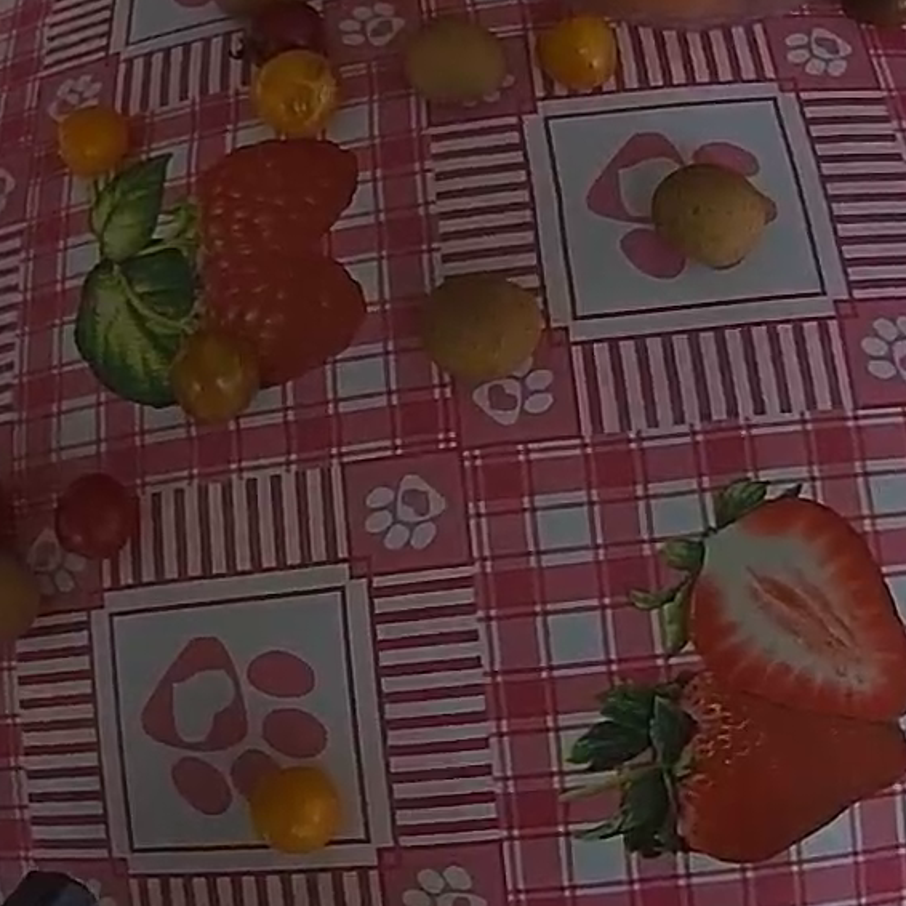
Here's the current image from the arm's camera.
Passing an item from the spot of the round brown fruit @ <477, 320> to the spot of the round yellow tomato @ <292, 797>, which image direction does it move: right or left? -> left
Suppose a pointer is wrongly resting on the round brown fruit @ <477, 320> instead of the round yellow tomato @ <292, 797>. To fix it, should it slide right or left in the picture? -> left
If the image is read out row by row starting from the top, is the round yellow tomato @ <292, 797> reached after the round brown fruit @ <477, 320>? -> yes
